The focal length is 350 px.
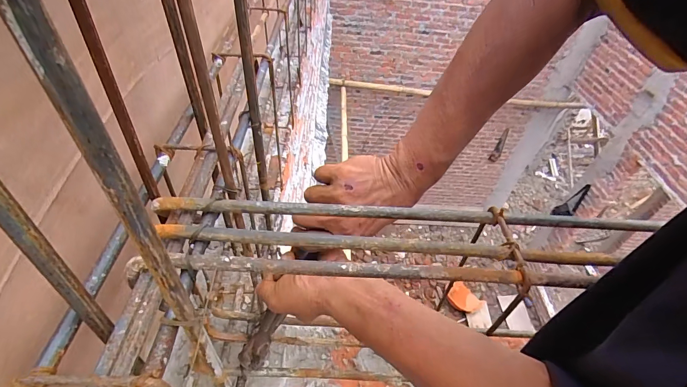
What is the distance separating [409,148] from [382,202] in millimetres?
57

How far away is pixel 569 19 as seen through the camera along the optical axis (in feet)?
0.89

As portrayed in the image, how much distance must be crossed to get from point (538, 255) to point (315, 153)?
157.4 centimetres

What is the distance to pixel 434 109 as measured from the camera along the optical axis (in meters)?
0.33

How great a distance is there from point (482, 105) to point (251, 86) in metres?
0.22

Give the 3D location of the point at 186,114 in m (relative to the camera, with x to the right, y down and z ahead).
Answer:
(-0.165, -0.083, 0.370)

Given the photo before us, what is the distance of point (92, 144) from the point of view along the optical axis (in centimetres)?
12.1

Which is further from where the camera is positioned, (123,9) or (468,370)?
(123,9)

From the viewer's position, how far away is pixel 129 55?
12.33 inches

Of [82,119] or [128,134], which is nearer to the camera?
[82,119]

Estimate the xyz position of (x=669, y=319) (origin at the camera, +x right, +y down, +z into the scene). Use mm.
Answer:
(161, 63, 174)

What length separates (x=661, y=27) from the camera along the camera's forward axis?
0.791 feet

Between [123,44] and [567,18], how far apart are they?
36.5 centimetres

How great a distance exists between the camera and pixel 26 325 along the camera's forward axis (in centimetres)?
22.2

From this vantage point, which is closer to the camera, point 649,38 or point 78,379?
point 78,379

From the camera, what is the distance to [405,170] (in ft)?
1.11

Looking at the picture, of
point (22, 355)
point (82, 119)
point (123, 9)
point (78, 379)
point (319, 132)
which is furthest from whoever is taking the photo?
point (319, 132)

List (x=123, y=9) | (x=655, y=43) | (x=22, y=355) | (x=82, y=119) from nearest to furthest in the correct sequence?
(x=82, y=119)
(x=22, y=355)
(x=655, y=43)
(x=123, y=9)

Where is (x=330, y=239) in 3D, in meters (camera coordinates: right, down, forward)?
(-0.009, 0.033, 0.251)

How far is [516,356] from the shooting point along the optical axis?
0.891 feet

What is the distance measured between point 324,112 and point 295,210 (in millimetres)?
1958

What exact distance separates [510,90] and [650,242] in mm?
159

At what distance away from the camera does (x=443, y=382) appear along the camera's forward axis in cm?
26.6
